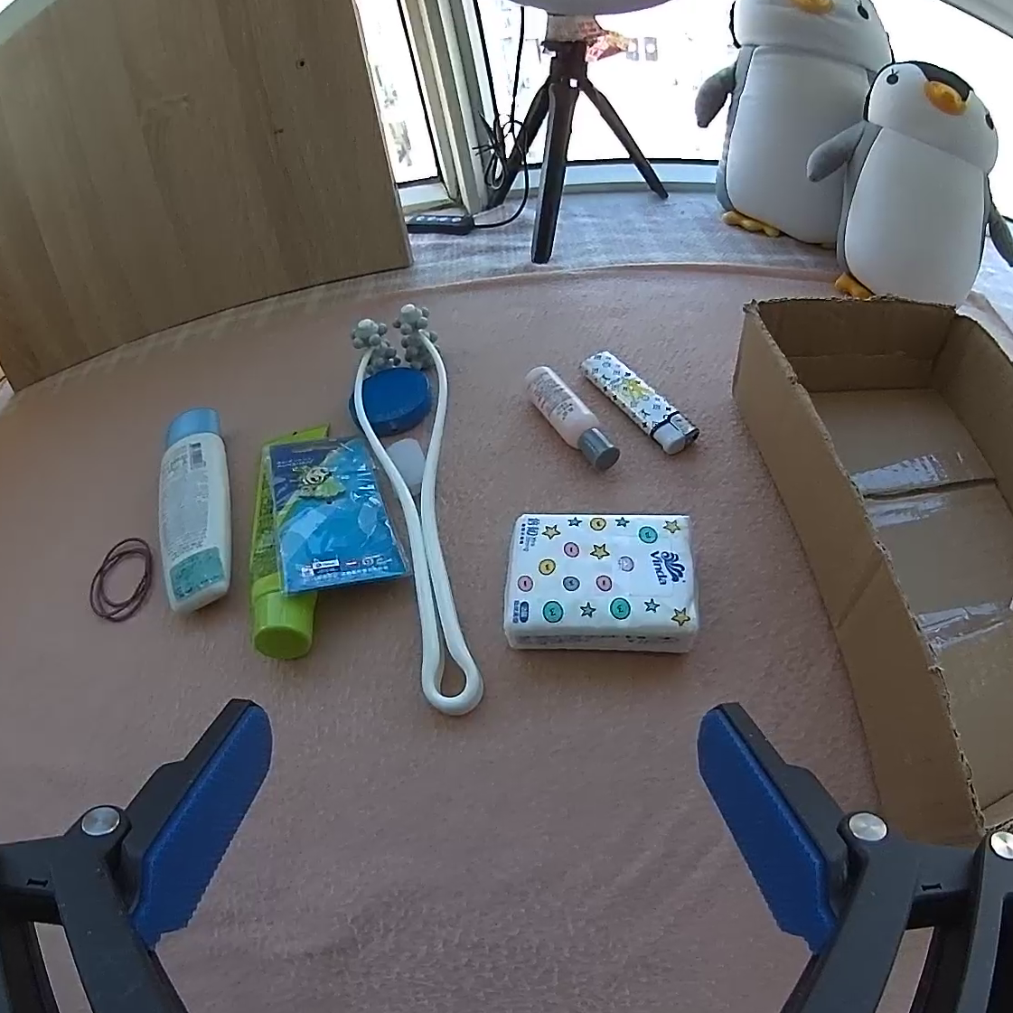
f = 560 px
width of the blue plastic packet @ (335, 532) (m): 0.055
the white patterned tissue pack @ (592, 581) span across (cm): 7.4
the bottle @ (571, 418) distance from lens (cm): 27.5
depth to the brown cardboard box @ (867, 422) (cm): 26.0
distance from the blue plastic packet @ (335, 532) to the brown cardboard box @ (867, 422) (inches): 11.8
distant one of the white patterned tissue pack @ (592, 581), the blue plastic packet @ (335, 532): blue plastic packet
